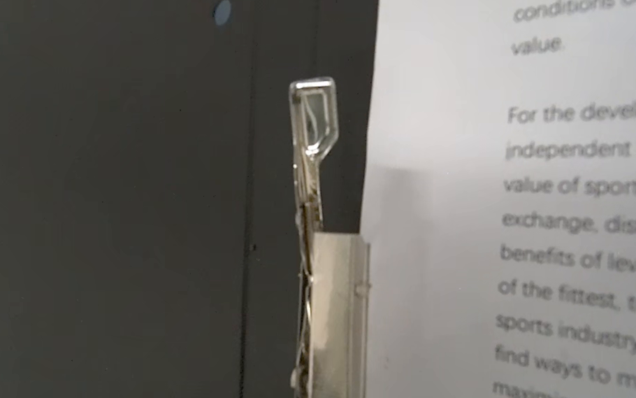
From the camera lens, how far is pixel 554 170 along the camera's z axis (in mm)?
106

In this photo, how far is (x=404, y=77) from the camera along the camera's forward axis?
0.124 m

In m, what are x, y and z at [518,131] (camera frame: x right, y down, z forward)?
(0.047, -0.015, 0.110)

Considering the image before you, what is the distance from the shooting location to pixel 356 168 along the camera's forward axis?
0.414 ft

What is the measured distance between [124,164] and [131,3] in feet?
0.190

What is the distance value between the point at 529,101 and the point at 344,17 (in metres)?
0.057

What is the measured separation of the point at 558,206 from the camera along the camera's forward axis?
104 mm

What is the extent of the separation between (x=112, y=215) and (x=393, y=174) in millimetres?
113

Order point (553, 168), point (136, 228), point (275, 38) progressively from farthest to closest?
point (136, 228) → point (275, 38) → point (553, 168)

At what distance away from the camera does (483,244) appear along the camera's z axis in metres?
0.111

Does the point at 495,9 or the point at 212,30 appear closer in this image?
the point at 495,9

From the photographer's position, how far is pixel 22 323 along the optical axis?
0.197 metres

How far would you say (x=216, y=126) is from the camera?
0.160 meters

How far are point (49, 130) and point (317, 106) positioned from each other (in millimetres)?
137

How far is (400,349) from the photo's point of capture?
11.4cm

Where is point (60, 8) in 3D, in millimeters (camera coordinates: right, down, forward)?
(-106, -73, 200)

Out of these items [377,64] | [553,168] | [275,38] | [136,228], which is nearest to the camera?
[553,168]

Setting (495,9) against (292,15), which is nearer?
(495,9)

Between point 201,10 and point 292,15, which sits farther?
point 201,10

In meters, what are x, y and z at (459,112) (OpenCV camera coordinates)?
(0.035, -0.020, 0.117)

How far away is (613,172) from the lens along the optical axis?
0.329 feet
